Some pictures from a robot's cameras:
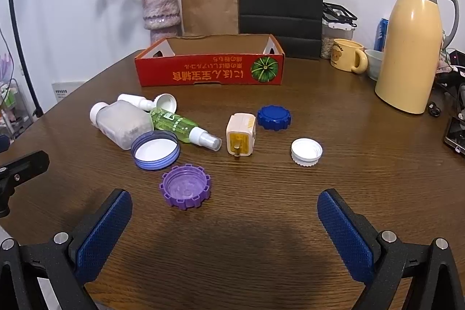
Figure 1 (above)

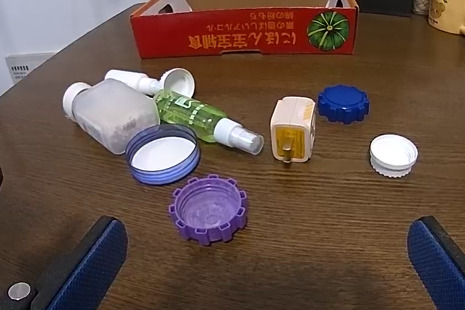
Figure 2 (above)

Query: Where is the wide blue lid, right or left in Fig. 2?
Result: right
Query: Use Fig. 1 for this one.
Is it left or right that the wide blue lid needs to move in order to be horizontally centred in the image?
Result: right
